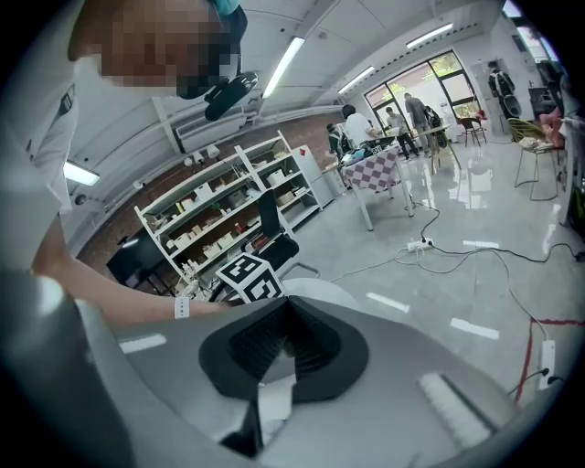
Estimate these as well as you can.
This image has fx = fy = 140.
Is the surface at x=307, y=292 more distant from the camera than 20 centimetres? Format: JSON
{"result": true}
